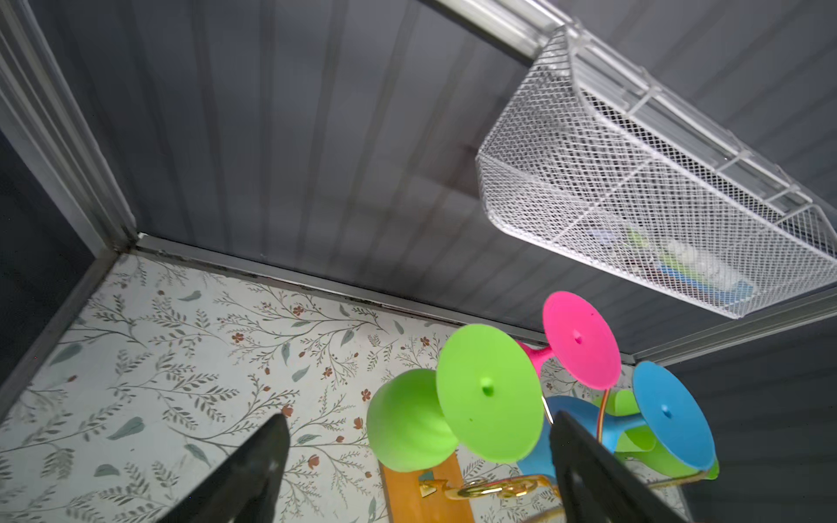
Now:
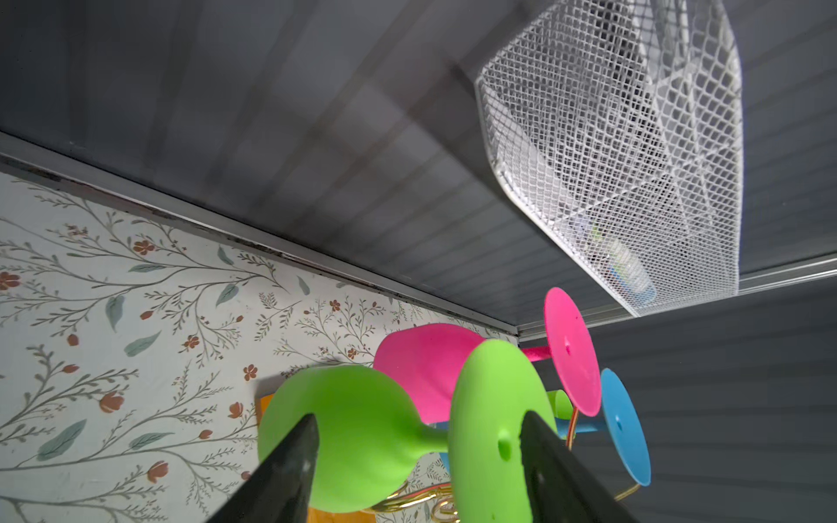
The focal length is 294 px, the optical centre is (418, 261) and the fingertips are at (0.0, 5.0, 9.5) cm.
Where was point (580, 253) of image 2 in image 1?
[602, 261]
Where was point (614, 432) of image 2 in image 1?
[652, 418]
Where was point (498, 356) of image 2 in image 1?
[478, 336]
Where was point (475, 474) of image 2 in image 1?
[457, 403]
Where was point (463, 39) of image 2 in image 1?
[469, 129]
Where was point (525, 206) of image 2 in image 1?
[516, 233]
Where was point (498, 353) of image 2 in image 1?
[478, 334]
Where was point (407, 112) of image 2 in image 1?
[446, 185]
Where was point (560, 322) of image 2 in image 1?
[566, 317]
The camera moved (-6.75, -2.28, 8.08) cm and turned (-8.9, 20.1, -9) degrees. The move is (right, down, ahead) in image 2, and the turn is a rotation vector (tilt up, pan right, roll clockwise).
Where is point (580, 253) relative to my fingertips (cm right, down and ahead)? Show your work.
In image 1: (602, 261)
Lens distortion: small
Corrected for the turn = (602, 261) rotated by (8.9, -20.1, 9) degrees = (482, 236)
Shift in x = 482 - 580 = -98 px
Pixels from centre = 482 - 418 = 64 px
Depth = (focal length · move right - pixels from centre · move ahead) / shift = (294 · (-6.75) - 64 · 8.08) / (-98) = (-1984.5 - 517.12) / (-98) = -2501.62 / (-98) = 25.5 cm
Right of the camera = (x - centre x) · depth / focal length = (580 - 418) · 25.5 / 294 = 14.1 cm
Down from the camera = (y - centre y) · depth / focal length = (253 - 261) · 25.5 / 294 = -0.7 cm
From the fingertips = (right, down, depth) - fingertips = (14.1, -0.7, 25.5) - (0.0, 5.0, 9.5) = (14.1, -5.7, 16.0) cm
Between the fingers? no
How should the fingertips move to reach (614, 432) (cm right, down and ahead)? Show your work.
In image 1: (652, 418)
Lens distortion: small
Corrected for the turn = (652, 418) rotated by (8.9, -20.1, 9) degrees = (490, 363)
Shift in x = 490 - 614 = -124 px
Pixels from centre = 490 - 418 = 72 px
Depth = (focal length · move right - pixels from centre · move ahead) / shift = (294 · (-6.75) - 72 · 8.08) / (-124) = (-1984.5 - 581.76) / (-124) = -2566.26 / (-124) = 20.7 cm
Right of the camera ≈ 13.9 cm
Down from the camera ≈ 11.3 cm
From the fingertips = (right, down, depth) - fingertips = (13.9, 11.3, 20.7) - (0.0, 5.0, 9.5) = (13.9, 6.3, 11.2) cm
Between the fingers? no
